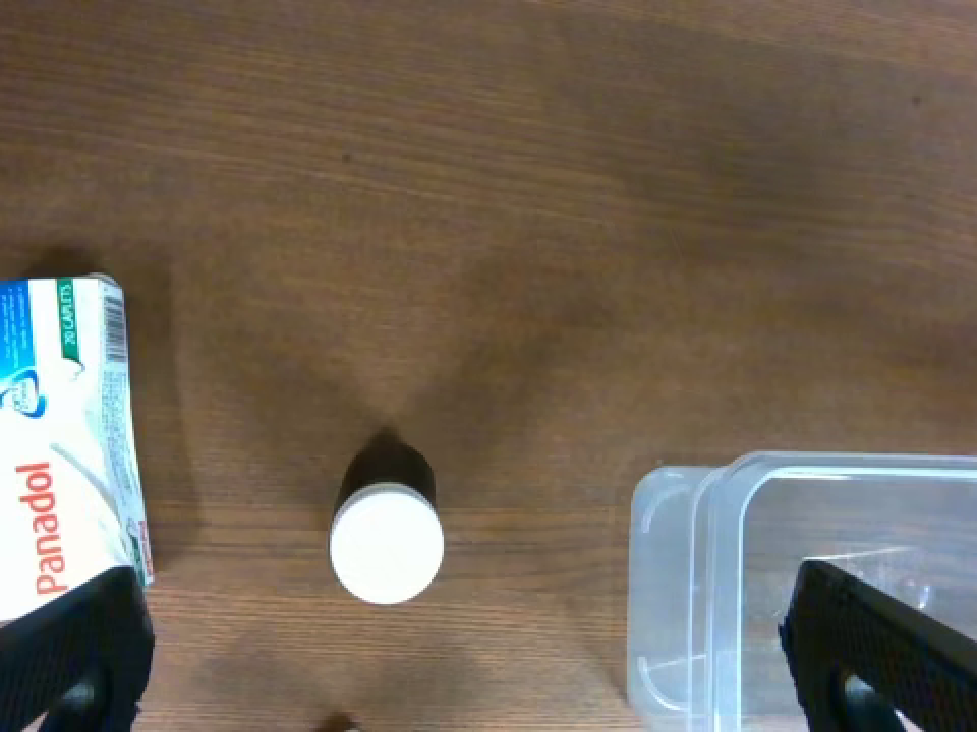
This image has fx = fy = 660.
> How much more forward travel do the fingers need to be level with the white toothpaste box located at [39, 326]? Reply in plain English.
Only counting the approach direction, the white toothpaste box located at [39, 326] is forward of the fingertip plane by 148 millimetres.
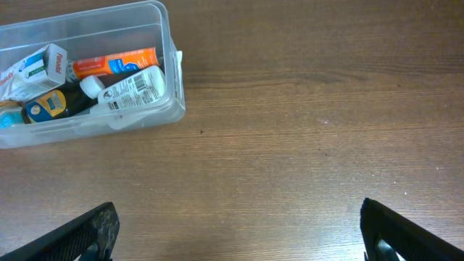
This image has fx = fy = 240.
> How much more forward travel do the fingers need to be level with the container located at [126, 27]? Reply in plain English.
Only counting the approach direction, the container located at [126, 27] is forward of the fingertip plane by 261 millimetres.
